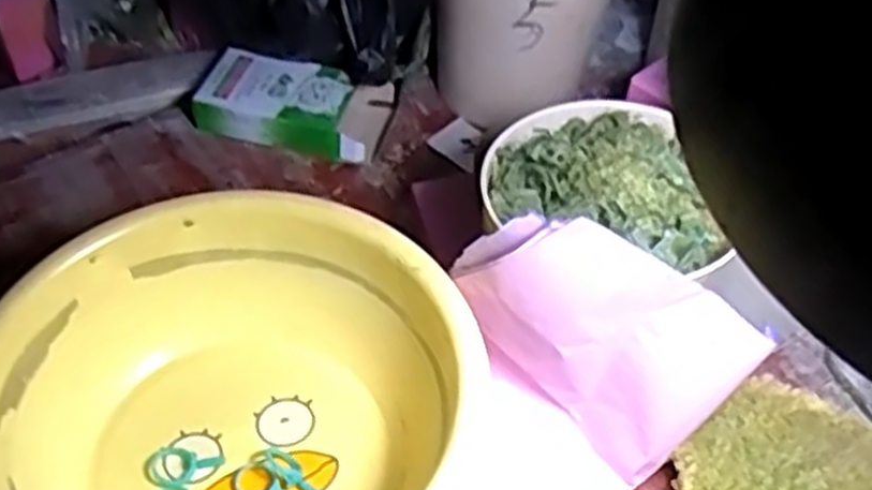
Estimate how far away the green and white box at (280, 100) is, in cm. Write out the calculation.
Edges: (200, 83), (386, 128)
True size: about 12.8 cm
Size in the image = sqrt((386 - 200)^2 + (128 - 83)^2) = 191 px
Focal length: about 860 px
Depth = focal length * true size / size in the image = 860 * 12.8 / 191 = 57.6 cm
